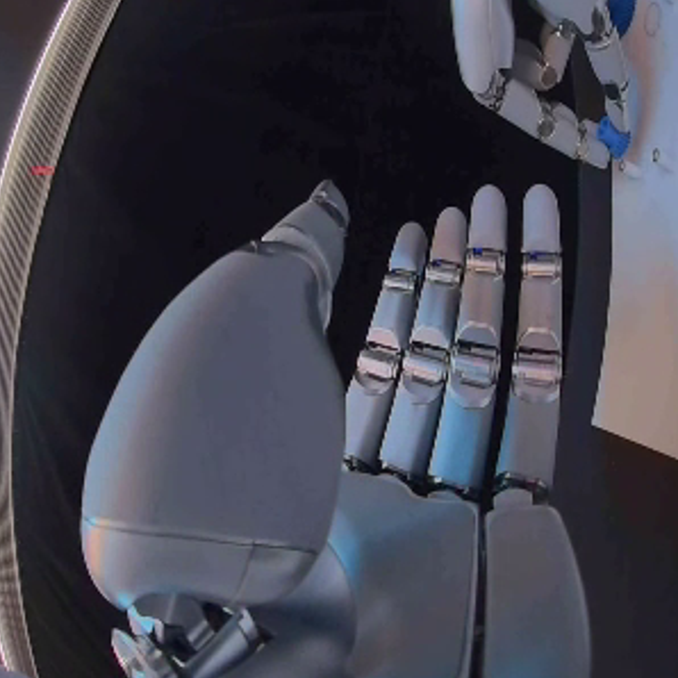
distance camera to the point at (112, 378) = 28.9 in
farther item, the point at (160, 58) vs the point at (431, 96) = The point at (160, 58)
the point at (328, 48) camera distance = 24.7 in
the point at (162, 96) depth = 28.9 in
